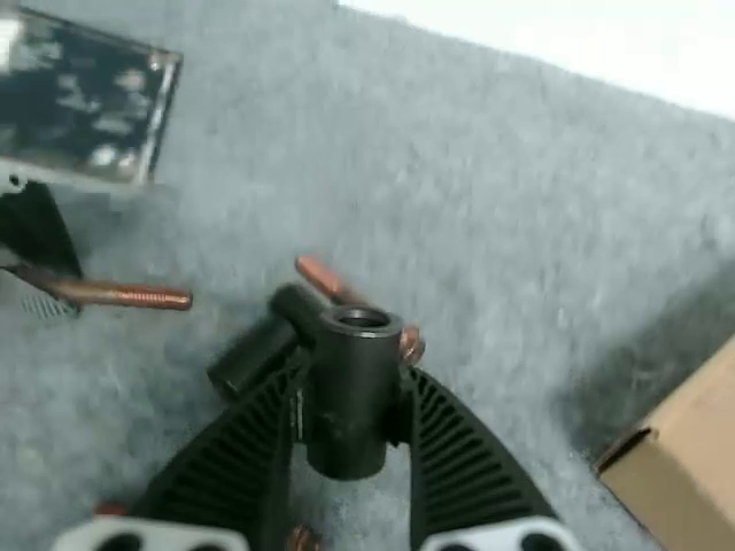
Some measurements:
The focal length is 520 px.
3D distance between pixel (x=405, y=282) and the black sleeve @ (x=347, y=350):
0.131 metres
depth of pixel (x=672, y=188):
0.313 metres
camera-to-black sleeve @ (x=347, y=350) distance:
0.115 metres
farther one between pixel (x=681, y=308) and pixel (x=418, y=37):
Pixel (x=418, y=37)
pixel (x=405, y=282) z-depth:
0.245 metres
